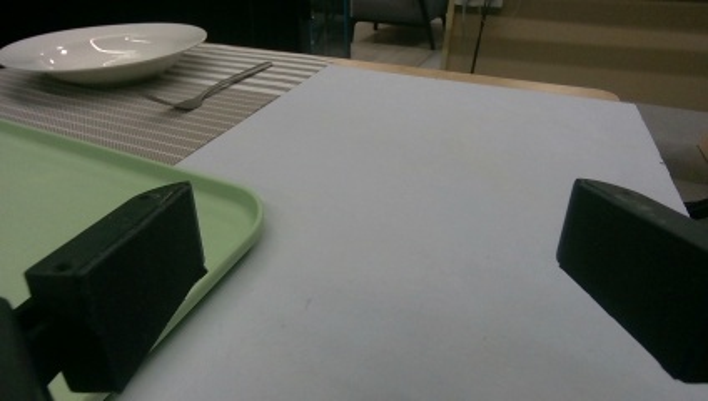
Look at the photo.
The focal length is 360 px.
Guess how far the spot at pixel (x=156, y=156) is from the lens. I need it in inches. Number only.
11.0
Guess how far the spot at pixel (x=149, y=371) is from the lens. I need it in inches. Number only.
5.6
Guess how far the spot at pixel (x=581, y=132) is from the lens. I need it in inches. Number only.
12.0
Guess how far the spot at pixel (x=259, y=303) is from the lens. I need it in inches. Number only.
6.7
